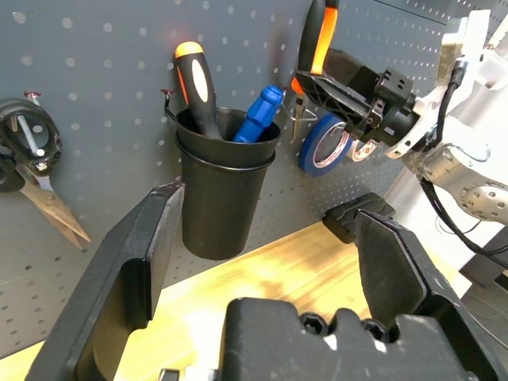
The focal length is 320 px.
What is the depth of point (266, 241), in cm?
58.1
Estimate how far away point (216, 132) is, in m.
0.261
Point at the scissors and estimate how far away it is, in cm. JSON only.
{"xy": [25, 170], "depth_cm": 20.6}
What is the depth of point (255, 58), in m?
0.306
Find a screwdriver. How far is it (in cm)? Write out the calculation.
Pixel: (194, 75)
Endpoints: (183, 95), (213, 88)
Size in pixels = sqrt((213 - 183)^2 + (95 - 88)^2) = 31 px
Physical size: about 2.5 cm
Distance from the camera = focal length * physical size / size in pixels = 320 * 2.5 / 31 = 25.8 cm
